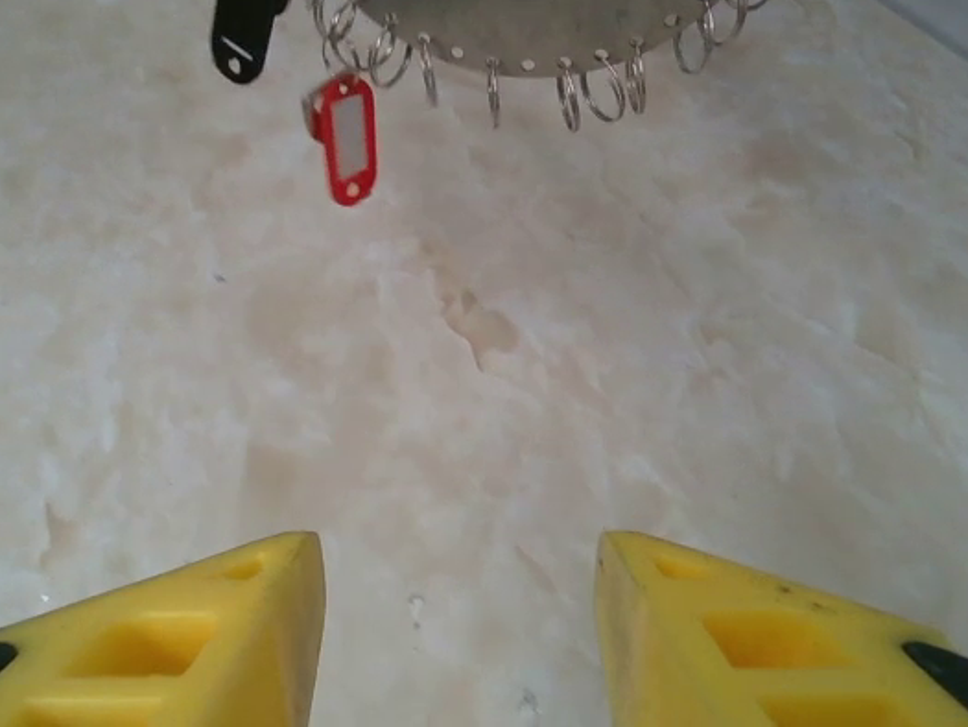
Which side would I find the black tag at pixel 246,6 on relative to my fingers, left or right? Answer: Left.
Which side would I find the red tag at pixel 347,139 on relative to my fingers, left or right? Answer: Left.
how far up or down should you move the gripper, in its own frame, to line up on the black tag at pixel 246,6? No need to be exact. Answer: 2 inches up.
